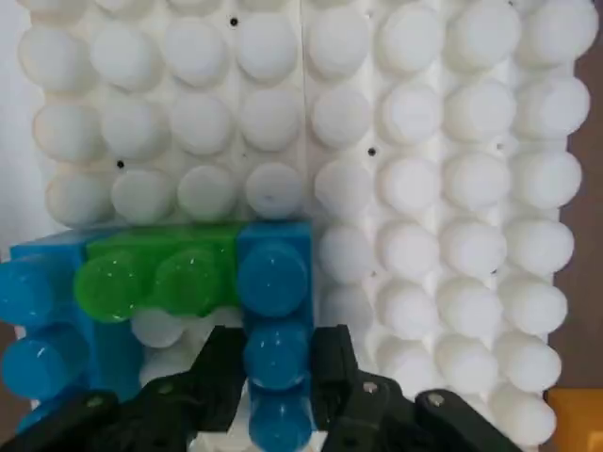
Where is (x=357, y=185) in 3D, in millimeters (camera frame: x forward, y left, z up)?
(167, -24, 20)

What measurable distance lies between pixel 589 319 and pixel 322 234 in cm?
17.3

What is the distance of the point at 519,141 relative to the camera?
0.17 metres

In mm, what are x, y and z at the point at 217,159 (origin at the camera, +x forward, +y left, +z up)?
(173, 41, 33)

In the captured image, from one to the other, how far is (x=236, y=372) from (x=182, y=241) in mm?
58

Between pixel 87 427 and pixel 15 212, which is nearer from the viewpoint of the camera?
pixel 87 427

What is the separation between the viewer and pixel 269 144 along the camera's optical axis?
165 millimetres

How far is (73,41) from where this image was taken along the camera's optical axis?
0.16 m

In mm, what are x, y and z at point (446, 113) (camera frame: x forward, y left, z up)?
(166, -65, 53)

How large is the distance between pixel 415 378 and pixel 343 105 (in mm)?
138

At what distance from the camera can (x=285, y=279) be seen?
0.438 ft

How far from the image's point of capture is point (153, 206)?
0.17 metres

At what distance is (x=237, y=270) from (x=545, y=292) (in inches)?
5.80

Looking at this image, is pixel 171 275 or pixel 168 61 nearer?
pixel 171 275

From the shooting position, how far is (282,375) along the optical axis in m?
0.12

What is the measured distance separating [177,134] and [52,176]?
0.08 metres

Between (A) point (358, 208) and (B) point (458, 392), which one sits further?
(B) point (458, 392)

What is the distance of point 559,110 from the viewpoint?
15.7 cm

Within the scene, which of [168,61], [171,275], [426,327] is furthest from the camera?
[426,327]

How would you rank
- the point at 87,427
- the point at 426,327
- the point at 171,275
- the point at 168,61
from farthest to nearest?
the point at 426,327 → the point at 168,61 → the point at 171,275 → the point at 87,427

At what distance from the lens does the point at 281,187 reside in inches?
6.51

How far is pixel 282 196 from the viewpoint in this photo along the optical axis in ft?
0.55
